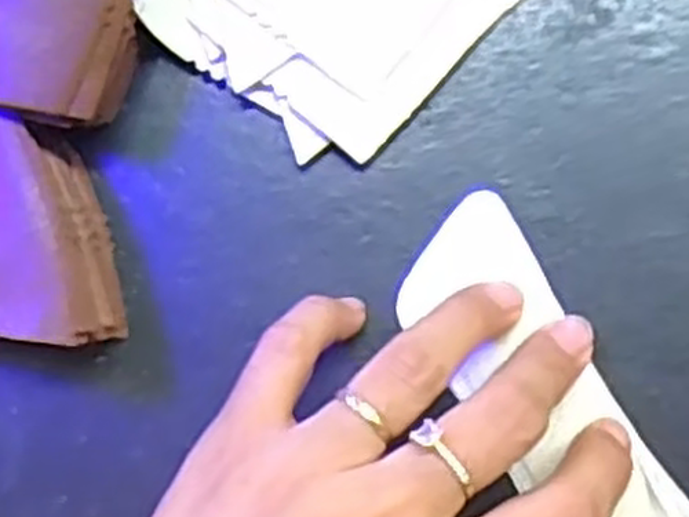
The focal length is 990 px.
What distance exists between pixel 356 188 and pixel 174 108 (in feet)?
0.187

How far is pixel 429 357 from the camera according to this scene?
9.38 inches

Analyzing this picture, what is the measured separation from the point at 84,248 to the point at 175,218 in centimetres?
2.8

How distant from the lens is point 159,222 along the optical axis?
11.12 inches

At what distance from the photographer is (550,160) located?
279 millimetres

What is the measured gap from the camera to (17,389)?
0.922 ft

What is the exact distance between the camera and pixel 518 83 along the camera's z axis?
0.930 ft

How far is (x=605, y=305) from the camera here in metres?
0.275

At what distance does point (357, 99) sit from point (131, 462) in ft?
0.393

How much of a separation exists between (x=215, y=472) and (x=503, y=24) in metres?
0.145

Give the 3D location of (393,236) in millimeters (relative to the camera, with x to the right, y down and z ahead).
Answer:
(12, -5, 280)

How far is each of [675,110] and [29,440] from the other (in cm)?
20.1

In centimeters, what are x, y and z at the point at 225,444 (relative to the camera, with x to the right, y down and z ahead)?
(-3.0, 4.6, 23.7)

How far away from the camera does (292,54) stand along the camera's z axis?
279 millimetres

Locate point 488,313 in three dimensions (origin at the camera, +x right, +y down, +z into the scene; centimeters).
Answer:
(3.6, 1.5, 26.1)

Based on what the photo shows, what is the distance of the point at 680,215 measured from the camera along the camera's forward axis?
275mm

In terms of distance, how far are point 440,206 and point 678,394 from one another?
3.15 inches

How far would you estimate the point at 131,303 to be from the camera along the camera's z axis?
281mm
